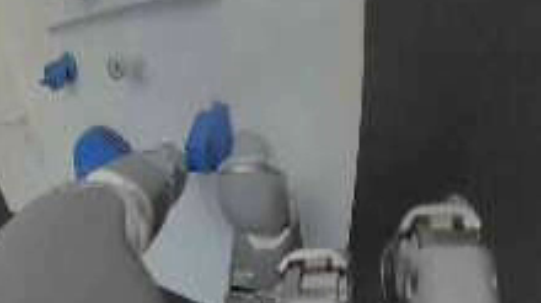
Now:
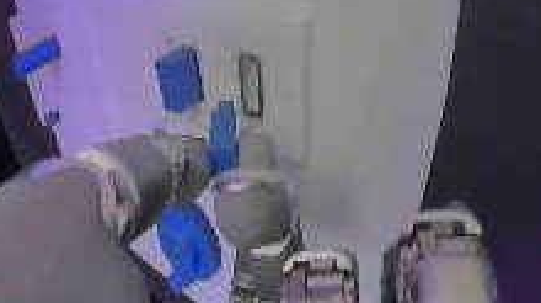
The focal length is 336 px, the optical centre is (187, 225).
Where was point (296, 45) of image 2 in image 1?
out of view
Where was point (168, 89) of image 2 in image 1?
out of view
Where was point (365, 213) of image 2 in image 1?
[299, 29]
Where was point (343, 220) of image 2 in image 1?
[274, 55]
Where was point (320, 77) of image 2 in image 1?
out of view
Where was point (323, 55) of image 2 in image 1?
out of view
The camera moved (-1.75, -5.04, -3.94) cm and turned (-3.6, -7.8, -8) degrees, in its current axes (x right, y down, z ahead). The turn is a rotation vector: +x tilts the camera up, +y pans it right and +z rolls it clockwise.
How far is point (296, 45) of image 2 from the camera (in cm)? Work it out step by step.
In image 1: out of view, so can't triangulate
Depth ~ 11.8 cm
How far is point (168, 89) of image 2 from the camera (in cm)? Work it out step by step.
In image 1: out of view, so can't triangulate
Depth ~ 15.6 cm
